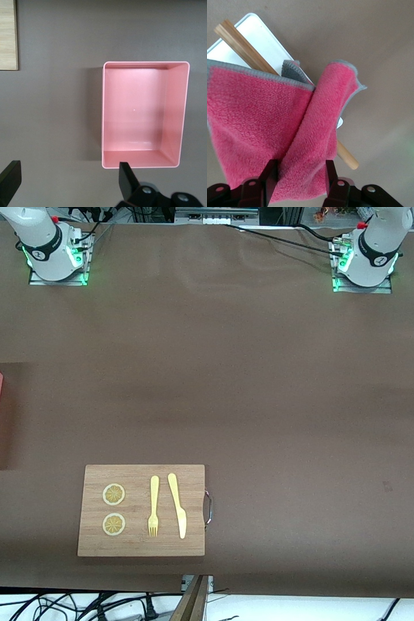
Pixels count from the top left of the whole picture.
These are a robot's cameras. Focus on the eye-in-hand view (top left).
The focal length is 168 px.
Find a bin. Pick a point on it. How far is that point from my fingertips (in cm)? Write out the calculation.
Where the fingertips would meet: at (71, 165), depth ≈ 16.4 cm
Bin: at (144, 114), depth ≈ 58.5 cm
Ahead = object depth − fingertip depth = 58.5 − 16.4 = 42.1 cm
Right of the fingertips ≈ 22.7 cm
Down from the fingertips ≈ -2.5 cm
Straight-line distance = √(ahead² + right² + down²) = √(42.1² + 22.7² + (-2.5)²) = 47.9 cm
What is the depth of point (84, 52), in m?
0.548
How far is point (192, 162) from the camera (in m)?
0.619
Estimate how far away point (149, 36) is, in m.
0.541
